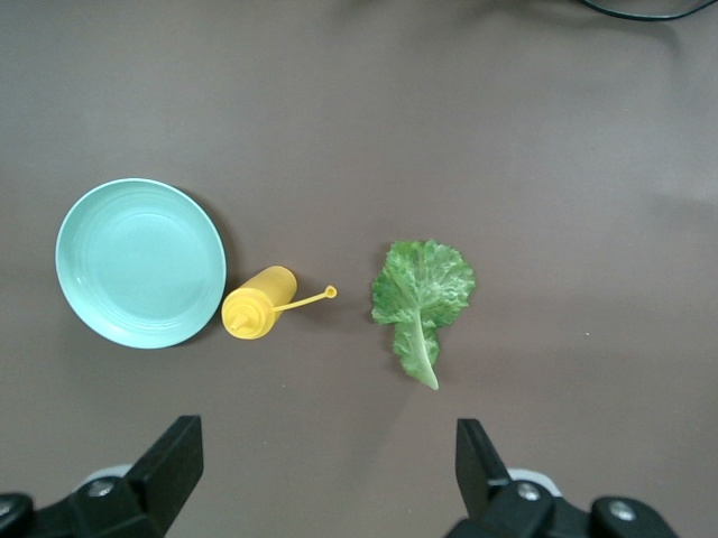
Q1. If I'm looking through this camera, how far away is the mint green plate at (x=140, y=265)? (in cm) A rough figure will do.
A1. 52

Q2. If I'm looking through this camera, how far away is the green lettuce leaf at (x=422, y=302)? (in cm) A rough figure will do.
A2. 51

Q3. If I'm looking through this camera, how far away is the yellow squeeze bottle at (x=258, y=308)? (in cm) A rough figure will do.
A3. 38

Q4. If I'm looking through this camera, how far away is the spot at (x=279, y=442)? (in cm) A rough figure will do.
A4. 56

Q5. If I'm looking through this camera, how far away is the spot at (x=120, y=344)? (in cm) A rough figure will do.
A5. 54

Q6. If I'm looking through this camera, how far away is the spot at (x=627, y=87)? (in cm) A rough figure will do.
A6. 49

